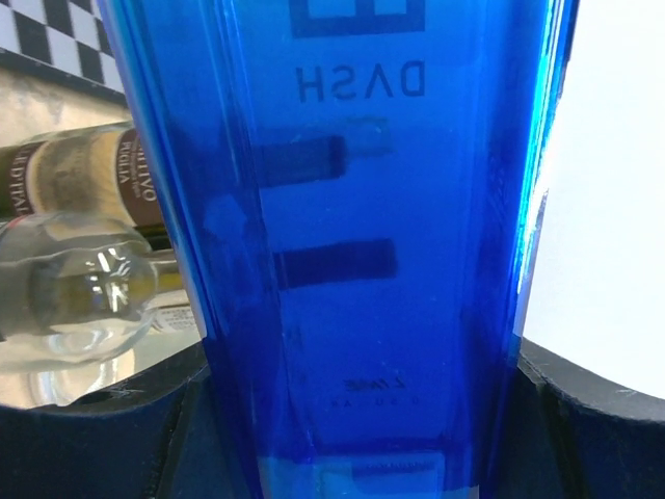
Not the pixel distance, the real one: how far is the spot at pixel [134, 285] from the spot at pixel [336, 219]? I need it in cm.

about 22.1 cm

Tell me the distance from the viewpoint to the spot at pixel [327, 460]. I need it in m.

about 0.090 m

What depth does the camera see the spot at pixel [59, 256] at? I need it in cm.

about 24.8 cm

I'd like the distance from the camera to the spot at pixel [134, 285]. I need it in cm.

about 25.9 cm

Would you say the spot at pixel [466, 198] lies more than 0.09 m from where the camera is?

nope

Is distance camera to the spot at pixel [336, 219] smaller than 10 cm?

yep

